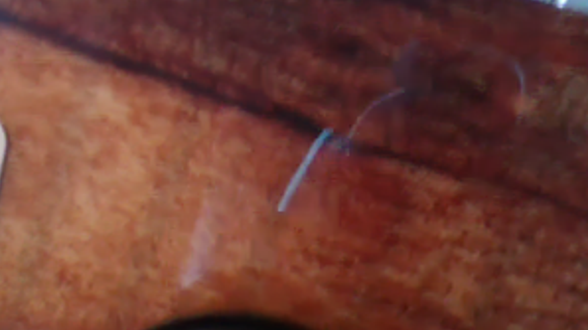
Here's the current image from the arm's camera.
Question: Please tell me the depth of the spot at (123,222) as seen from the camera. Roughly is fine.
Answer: Around 0.32 m.

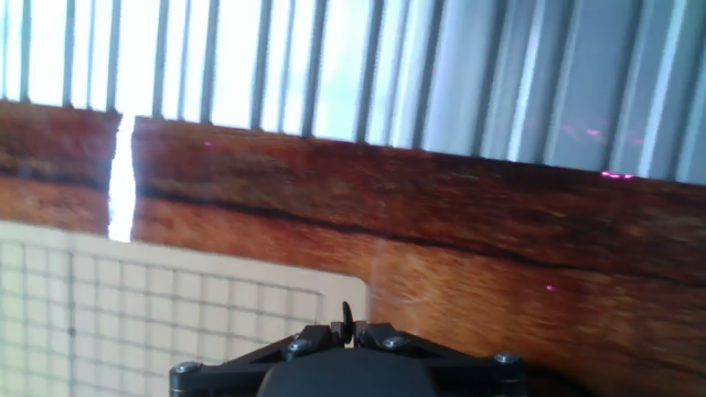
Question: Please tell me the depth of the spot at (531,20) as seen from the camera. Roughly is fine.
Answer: Around 0.32 m.

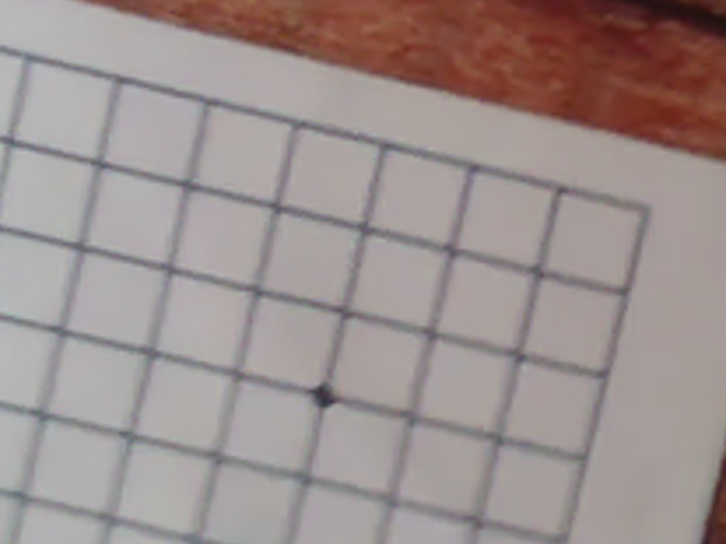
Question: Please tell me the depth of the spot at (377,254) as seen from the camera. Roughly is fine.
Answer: Around 0.42 m.

